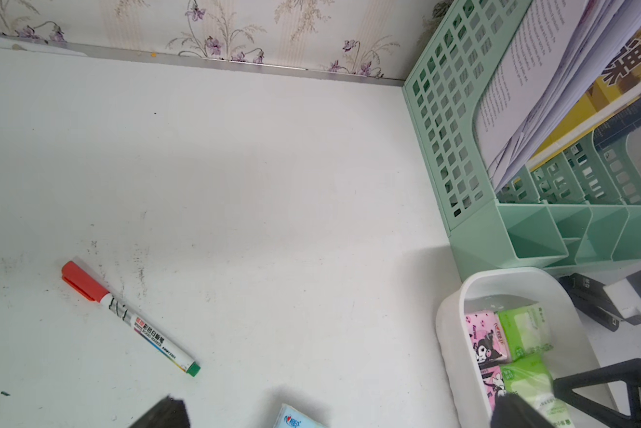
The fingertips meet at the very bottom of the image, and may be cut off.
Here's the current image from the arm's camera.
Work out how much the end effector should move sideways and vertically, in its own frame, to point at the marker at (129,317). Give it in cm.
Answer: Left: 18.3 centimeters / down: 10.3 centimeters
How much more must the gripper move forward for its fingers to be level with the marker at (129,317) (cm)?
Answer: 15.4 centimeters
